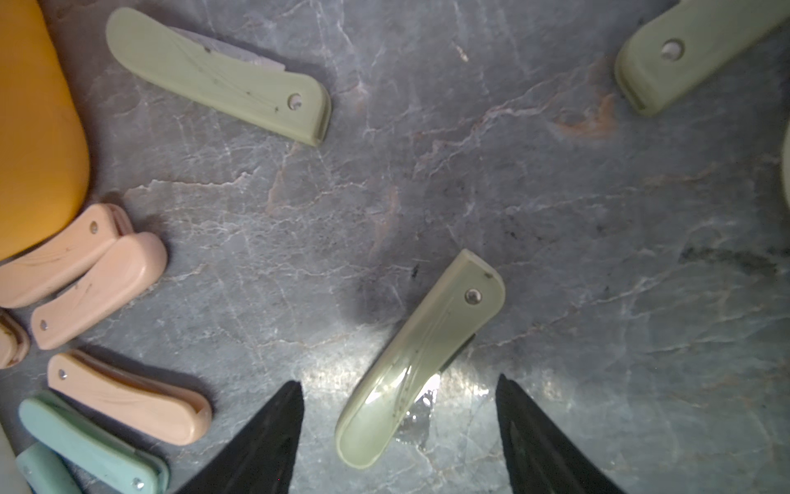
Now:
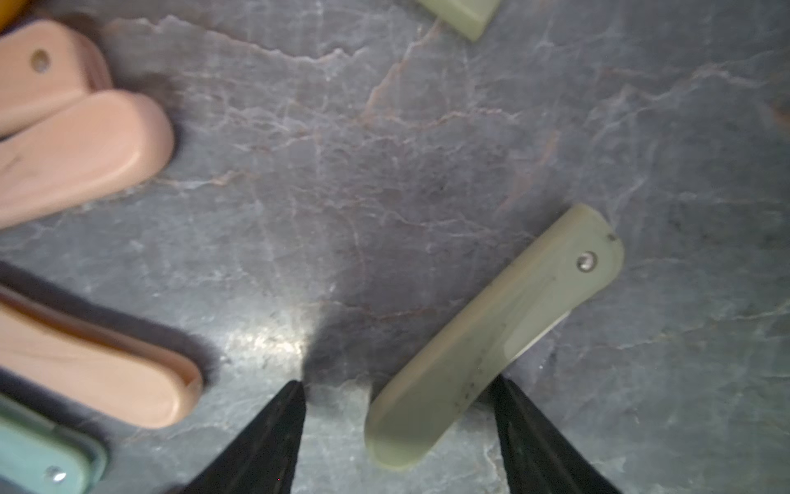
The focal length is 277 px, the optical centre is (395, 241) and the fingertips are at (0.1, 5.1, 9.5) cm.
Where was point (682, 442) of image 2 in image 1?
[590, 425]
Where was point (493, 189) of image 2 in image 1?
[362, 238]
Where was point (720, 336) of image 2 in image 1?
[588, 320]
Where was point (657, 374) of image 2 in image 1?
[542, 363]
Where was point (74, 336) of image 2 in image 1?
[132, 387]
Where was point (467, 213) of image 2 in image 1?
[350, 259]
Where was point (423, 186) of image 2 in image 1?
[316, 247]
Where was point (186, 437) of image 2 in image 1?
[210, 452]
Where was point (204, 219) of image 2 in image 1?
[193, 297]
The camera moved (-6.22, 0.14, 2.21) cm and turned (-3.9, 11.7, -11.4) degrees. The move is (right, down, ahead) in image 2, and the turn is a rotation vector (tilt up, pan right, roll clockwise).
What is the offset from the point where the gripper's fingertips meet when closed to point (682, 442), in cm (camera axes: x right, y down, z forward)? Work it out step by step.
In image 1: (590, 425)
Lens distortion: small
Corrected for the turn = (590, 425) rotated by (3.9, -11.7, 11.4) degrees = (478, 408)
Parallax in x = 478 - 682 = -204 px
Pixels from centre = 478 - 395 = 83 px
Depth = (focal length · move right - pixels from centre · move ahead) / parallax = (277 · (-6.22) - 83 · 2.21) / (-204) = (-1722.94 - 183.43) / (-204) = -1906.37 / (-204) = 9.3 cm
Right of the camera ≈ 9.7 cm
Down from the camera ≈ 6.3 cm
From the fingertips = (right, down, depth) - fingertips = (9.7, 6.3, 9.3) - (0.1, 5.1, 9.5) = (9.6, 1.2, -0.2) cm
Would closing now pinch that exact spot? no
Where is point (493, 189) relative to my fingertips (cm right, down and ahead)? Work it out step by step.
In image 1: (362, 238)
Lens distortion: small
Corrected for the turn = (362, 238) rotated by (3.9, -11.7, 11.4) degrees = (306, 206)
Parallax in x = 306 - 493 = -187 px
Pixels from centre = 306 - 395 = -89 px
Depth = (focal length · move right - pixels from centre · move ahead) / parallax = (277 · (-6.22) - (-89) · 2.21) / (-187) = (-1722.94 - (-196.69)) / (-187) = -1526.25 / (-187) = 8.2 cm
Right of the camera = (x - centre x) · depth / focal length = (493 - 395) · 8.2 / 277 = 2.9 cm
Down from the camera = (y - centre y) · depth / focal length = (189 - 241) · 8.2 / 277 = -1.5 cm
From the fingertips = (right, down, depth) - fingertips = (2.9, -1.5, 8.2) - (0.1, 5.1, 9.5) = (2.8, -6.6, -1.3) cm
Would closing now pinch that exact spot? no
